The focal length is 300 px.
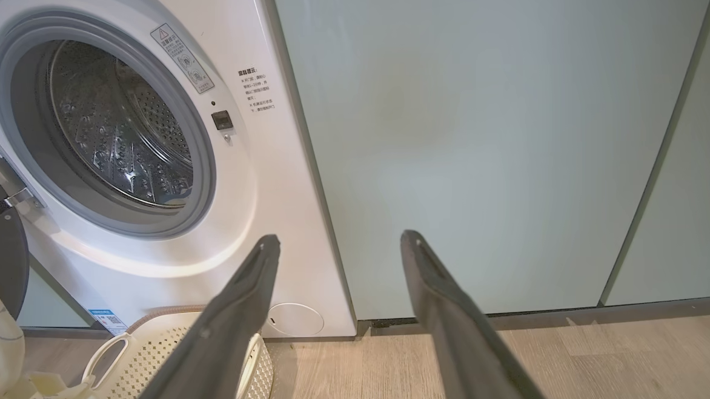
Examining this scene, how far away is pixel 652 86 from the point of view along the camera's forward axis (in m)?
0.316

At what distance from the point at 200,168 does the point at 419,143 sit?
0.305 m

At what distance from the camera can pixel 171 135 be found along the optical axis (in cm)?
45.1

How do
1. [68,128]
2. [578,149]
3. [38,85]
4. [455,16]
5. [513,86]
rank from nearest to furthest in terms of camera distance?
[455,16], [513,86], [578,149], [38,85], [68,128]

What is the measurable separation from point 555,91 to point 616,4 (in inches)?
3.56

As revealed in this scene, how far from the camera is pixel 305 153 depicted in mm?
376

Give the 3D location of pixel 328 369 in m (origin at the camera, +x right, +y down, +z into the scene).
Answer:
(-0.052, 0.332, 0.565)

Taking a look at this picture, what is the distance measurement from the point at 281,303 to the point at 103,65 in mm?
476

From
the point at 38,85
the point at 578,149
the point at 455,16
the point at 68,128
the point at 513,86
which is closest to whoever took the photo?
the point at 455,16

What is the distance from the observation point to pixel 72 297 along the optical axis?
0.595m

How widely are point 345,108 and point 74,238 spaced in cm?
56.3

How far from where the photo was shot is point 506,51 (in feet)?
0.999

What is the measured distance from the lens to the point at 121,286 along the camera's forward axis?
21.51 inches

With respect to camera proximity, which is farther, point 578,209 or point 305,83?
point 578,209

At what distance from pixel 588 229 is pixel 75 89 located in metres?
0.795

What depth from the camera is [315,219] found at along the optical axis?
43.0 cm

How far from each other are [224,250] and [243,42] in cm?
33.5

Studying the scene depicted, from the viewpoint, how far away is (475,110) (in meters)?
0.337

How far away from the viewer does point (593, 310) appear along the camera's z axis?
1.955ft

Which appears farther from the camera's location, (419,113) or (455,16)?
(419,113)

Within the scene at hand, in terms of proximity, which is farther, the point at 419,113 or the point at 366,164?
the point at 366,164

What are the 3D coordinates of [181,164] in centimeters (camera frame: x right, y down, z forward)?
(-29.1, -5.9, 47.8)

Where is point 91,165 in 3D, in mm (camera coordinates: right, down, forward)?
(-482, -63, 503)
